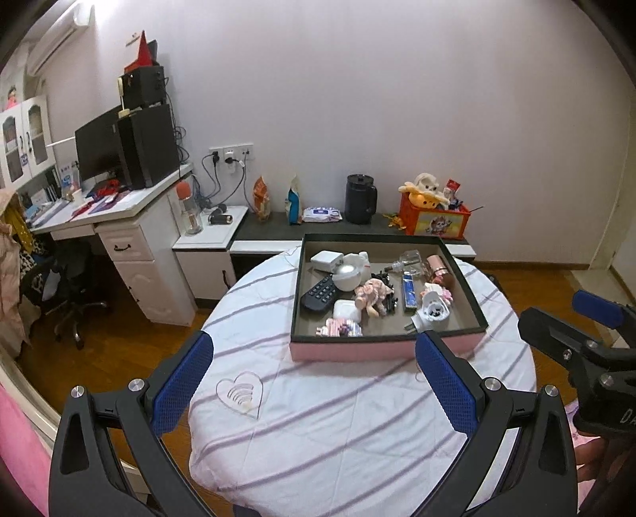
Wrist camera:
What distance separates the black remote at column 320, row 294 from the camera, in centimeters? About 38.6cm.
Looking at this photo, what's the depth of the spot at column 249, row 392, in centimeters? About 27.5cm.
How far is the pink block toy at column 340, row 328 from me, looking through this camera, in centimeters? About 32.5cm.
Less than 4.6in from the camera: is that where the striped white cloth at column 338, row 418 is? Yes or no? No.
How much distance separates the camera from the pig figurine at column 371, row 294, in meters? About 0.339m.
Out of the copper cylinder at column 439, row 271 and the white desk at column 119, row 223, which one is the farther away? The white desk.
